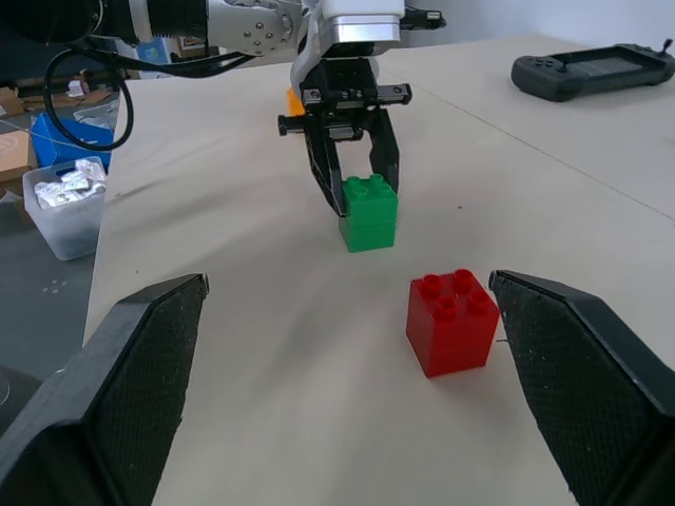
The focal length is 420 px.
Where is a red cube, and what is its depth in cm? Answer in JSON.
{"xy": [454, 315], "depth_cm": 17.4}
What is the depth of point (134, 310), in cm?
7.4
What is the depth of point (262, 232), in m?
0.30
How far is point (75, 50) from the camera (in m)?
0.29
